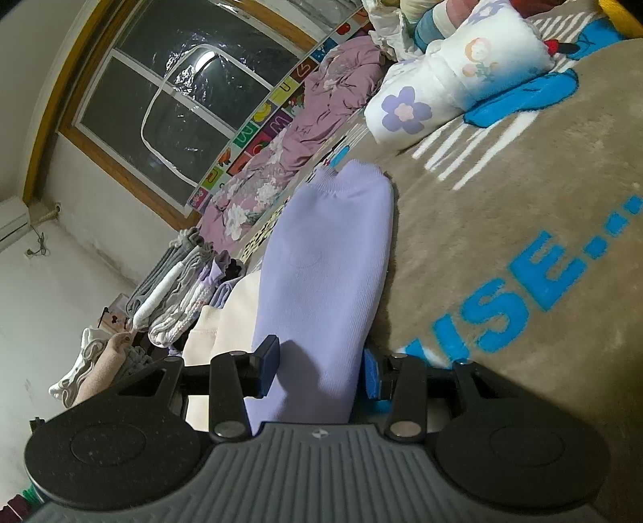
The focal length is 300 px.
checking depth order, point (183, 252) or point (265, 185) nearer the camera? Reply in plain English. Between point (183, 252) and point (265, 185), the one closer to the camera is point (183, 252).
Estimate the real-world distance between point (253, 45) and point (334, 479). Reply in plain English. Point (253, 45) and point (334, 479) sit about 190 cm from each other.
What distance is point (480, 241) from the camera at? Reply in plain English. In this image, the depth of point (480, 241) is roughly 11 cm.
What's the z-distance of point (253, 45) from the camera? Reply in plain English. Point (253, 45) appears at a camera distance of 133 cm.
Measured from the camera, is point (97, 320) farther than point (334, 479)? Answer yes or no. Yes.
